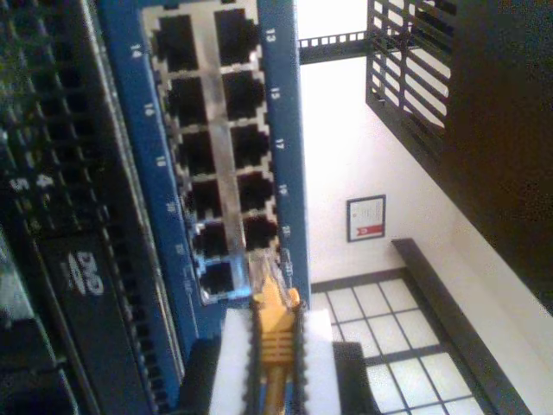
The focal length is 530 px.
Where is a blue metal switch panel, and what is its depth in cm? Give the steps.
Location: (280, 130)
Edge pixels: (140, 177), (300, 141)
Apparent size = √((300 − 140)² + (177 − 141)²) = 164 px
True size ≈ 4.3 cm
Depth = focal length × true size ÷ apparent size = 530 × 4.3 ÷ 164 = 13.9 cm
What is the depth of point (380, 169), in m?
4.02
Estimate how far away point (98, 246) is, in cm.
13.2
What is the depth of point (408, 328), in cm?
390.6
